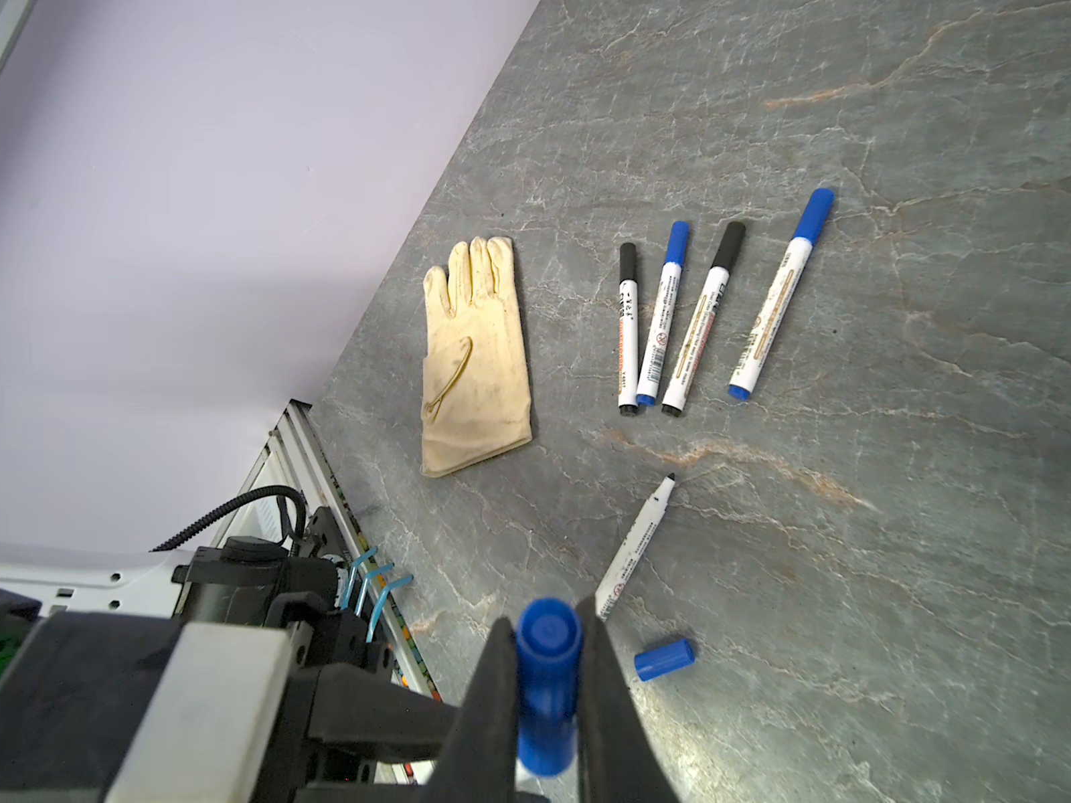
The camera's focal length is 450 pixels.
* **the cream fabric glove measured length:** 23.4 centimetres.
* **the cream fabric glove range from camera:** 42.9 centimetres.
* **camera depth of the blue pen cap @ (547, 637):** 8.4 centimetres.
